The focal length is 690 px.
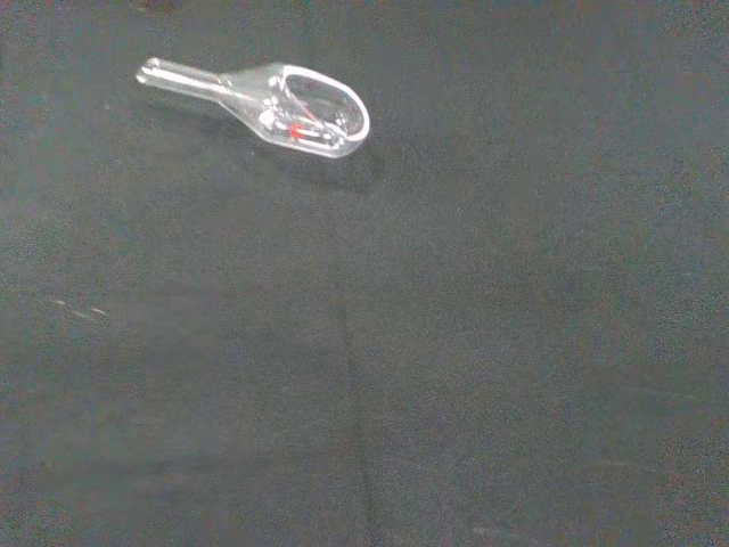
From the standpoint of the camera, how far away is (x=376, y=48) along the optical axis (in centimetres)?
39.5

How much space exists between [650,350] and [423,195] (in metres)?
0.14

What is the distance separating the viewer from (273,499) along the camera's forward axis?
0.844ft

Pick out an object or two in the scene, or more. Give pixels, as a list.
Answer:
- small glass scoop [279, 101]

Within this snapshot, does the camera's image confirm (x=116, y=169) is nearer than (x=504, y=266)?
Yes

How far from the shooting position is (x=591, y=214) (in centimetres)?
37.8

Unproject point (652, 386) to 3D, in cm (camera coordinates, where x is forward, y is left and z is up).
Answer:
(33.5, -13.6, -5.4)

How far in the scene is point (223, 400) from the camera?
0.886 ft

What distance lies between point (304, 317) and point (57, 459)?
0.11 m

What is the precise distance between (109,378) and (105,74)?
0.505ft

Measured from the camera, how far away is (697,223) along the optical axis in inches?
15.68

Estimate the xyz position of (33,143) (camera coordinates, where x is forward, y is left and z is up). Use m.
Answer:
(0.304, 0.145, 0.057)

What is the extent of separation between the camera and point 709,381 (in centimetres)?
34.7

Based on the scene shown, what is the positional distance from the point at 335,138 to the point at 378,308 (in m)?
0.09

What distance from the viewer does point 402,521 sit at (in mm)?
267

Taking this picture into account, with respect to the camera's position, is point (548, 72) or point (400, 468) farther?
point (548, 72)

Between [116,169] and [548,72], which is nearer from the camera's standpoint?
[116,169]

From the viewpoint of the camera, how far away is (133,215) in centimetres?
30.0
